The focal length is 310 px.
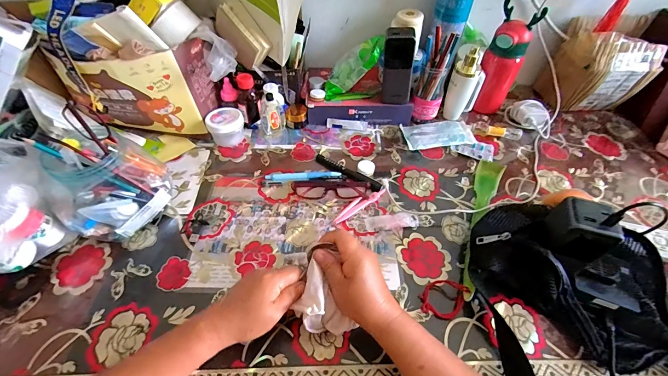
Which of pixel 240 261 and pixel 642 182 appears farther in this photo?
pixel 642 182

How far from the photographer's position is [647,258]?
39.2 cm

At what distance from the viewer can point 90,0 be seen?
1.563ft

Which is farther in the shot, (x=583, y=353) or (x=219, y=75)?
(x=219, y=75)

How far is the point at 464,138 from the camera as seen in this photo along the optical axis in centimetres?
60.6

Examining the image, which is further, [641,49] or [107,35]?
[641,49]

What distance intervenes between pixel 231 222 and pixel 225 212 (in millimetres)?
22

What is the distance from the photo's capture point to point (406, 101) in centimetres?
60.5

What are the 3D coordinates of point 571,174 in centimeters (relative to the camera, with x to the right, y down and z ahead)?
(44.0, -2.6, 56.7)

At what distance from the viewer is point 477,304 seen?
1.341ft

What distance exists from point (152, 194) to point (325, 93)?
14.34 inches

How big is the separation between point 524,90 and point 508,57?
19.1cm

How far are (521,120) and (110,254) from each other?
2.531ft

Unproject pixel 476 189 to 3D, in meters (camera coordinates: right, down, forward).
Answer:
(0.247, 0.002, 0.534)

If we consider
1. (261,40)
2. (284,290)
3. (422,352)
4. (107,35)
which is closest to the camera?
(422,352)

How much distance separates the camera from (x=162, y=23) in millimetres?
475

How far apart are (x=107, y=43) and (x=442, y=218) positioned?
0.579 meters

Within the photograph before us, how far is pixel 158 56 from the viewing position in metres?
0.472

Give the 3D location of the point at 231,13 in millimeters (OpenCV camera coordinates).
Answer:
(-169, -289, 507)

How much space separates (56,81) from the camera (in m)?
0.550

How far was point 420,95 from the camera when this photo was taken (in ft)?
2.014

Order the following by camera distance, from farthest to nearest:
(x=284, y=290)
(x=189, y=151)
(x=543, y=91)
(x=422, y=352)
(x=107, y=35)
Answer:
(x=543, y=91), (x=189, y=151), (x=107, y=35), (x=284, y=290), (x=422, y=352)

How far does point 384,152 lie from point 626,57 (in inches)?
19.19
